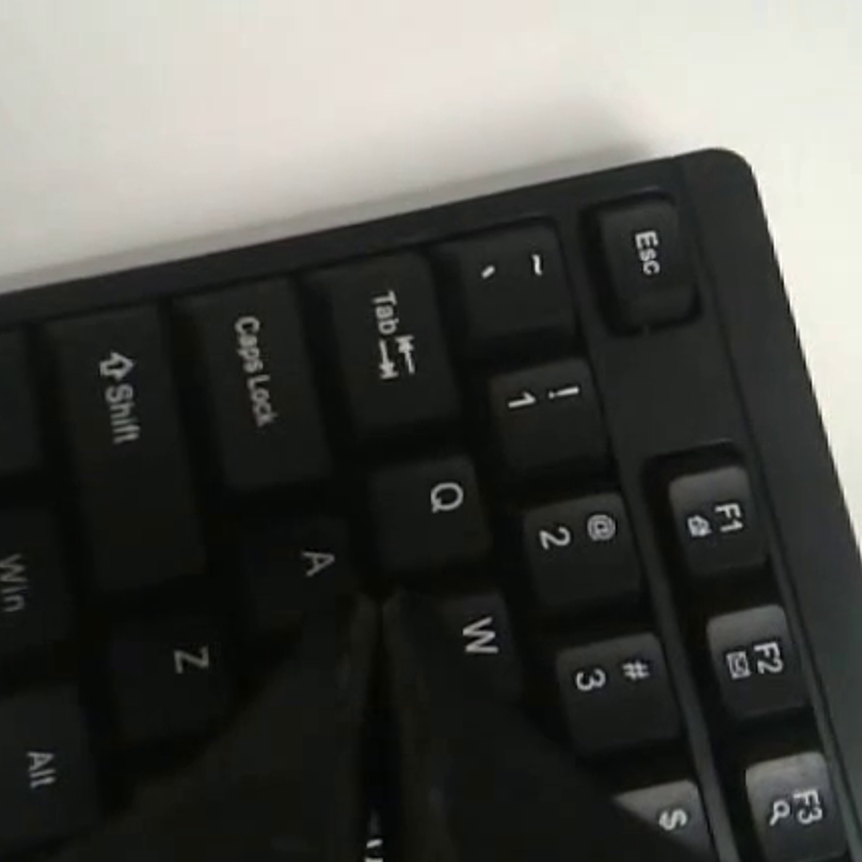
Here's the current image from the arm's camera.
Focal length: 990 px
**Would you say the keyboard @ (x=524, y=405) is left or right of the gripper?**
To grasp the keyboard, the jaws have to slide right.

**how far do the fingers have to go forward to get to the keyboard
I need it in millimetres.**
The axial distance from the jaws to the keyboard is 28 mm.

